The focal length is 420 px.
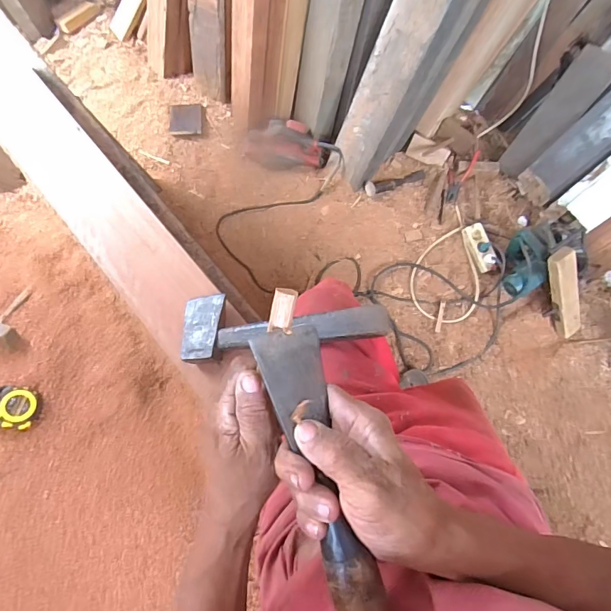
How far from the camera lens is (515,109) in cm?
136.4

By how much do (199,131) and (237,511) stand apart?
146.8 centimetres

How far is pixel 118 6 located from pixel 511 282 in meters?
1.797

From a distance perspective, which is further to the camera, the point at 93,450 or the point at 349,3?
the point at 349,3

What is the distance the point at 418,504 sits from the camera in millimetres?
251

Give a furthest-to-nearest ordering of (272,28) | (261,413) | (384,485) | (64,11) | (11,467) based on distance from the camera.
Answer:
(64,11) → (272,28) → (11,467) → (261,413) → (384,485)

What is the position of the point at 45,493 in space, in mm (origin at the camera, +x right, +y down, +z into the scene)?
(-430, 310, 686)

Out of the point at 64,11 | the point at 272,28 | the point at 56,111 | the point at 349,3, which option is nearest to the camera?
the point at 56,111

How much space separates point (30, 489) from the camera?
0.687 metres

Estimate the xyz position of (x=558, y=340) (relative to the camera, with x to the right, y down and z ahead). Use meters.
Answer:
(0.799, 0.111, 1.309)

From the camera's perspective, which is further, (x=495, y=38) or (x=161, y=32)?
(x=161, y=32)

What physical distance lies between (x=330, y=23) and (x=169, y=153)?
0.707 metres

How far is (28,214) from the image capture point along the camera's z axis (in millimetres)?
1155

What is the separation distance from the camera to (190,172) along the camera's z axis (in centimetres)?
149.2

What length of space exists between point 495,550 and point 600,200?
127.0 cm

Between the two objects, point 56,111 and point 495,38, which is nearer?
point 56,111

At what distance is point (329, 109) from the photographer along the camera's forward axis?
134.5 centimetres

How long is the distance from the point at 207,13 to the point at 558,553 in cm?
151.5

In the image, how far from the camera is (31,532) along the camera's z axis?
66.1cm

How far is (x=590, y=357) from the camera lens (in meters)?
1.294

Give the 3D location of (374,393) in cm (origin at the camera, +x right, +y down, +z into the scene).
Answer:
(9.4, 11.9, 56.3)

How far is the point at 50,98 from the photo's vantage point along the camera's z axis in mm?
828

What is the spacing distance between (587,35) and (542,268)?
666 millimetres
